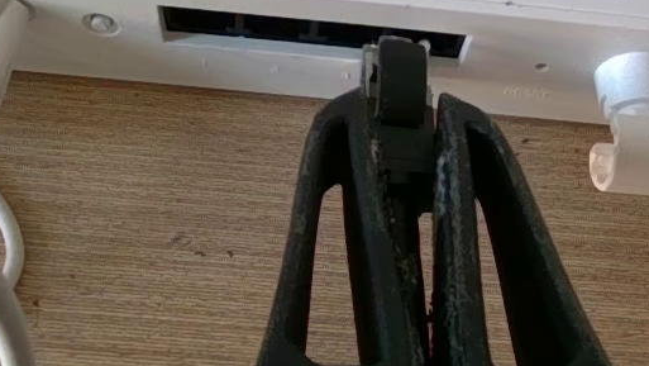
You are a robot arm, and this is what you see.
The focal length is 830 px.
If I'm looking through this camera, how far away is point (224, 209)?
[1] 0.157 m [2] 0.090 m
[1] 0.157 m
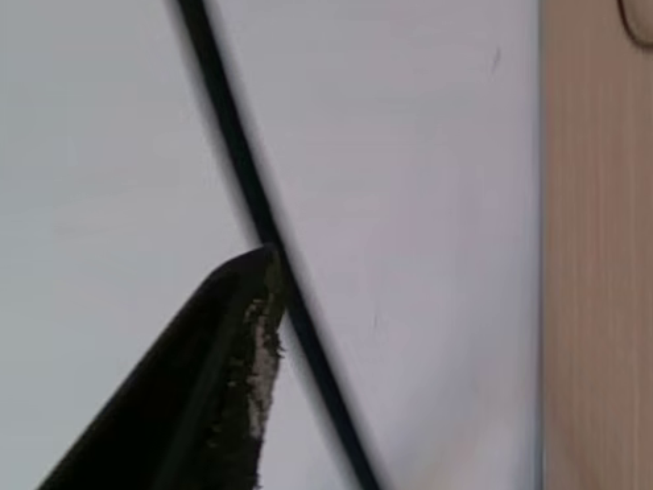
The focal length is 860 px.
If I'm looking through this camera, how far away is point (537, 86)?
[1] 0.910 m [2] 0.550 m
[2] 0.550 m
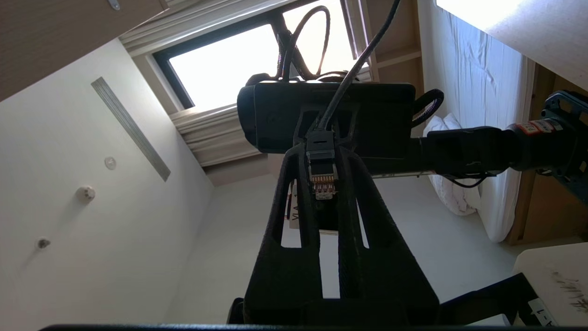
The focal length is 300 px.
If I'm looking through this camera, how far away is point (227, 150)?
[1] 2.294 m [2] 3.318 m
[2] 3.318 m
